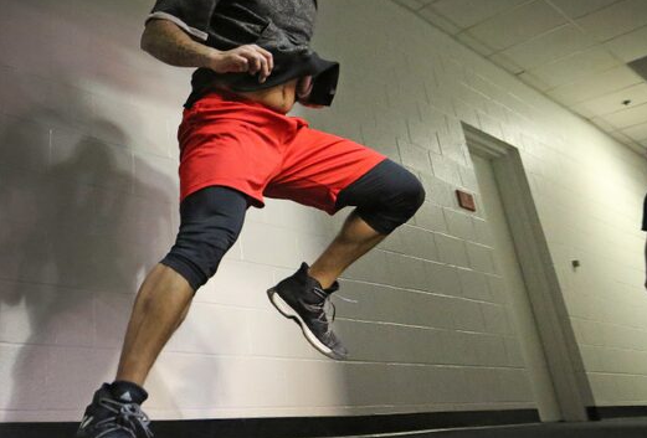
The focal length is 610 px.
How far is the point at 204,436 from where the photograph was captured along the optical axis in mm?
2087

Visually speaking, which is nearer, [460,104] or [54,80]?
[54,80]

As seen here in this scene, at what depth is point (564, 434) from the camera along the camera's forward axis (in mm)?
2083

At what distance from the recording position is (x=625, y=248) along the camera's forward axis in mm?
6169

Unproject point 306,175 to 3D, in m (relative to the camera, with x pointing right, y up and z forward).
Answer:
(-0.05, 0.12, 1.63)

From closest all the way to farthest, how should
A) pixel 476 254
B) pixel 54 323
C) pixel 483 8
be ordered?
pixel 54 323, pixel 476 254, pixel 483 8

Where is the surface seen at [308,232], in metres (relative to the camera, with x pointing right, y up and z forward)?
(-0.07, -0.06, 2.81)

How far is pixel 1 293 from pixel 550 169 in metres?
4.72

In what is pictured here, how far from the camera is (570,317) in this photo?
4533 mm

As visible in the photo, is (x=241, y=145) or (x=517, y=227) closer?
(x=241, y=145)

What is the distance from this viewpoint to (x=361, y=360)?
9.07ft

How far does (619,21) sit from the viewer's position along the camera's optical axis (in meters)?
5.03

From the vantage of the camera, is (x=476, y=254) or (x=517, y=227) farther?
(x=517, y=227)

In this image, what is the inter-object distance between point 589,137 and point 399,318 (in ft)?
14.8

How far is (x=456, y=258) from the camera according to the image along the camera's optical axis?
3680 mm

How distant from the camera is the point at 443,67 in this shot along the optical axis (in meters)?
4.59

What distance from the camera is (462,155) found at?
427 centimetres

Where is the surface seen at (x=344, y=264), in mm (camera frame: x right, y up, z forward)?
(58, -130, 1761)

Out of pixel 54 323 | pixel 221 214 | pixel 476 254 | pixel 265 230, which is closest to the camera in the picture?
pixel 221 214

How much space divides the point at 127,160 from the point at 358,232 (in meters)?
1.01

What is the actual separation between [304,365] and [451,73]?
291 cm

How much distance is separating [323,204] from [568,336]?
3.35 metres

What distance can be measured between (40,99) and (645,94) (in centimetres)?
593
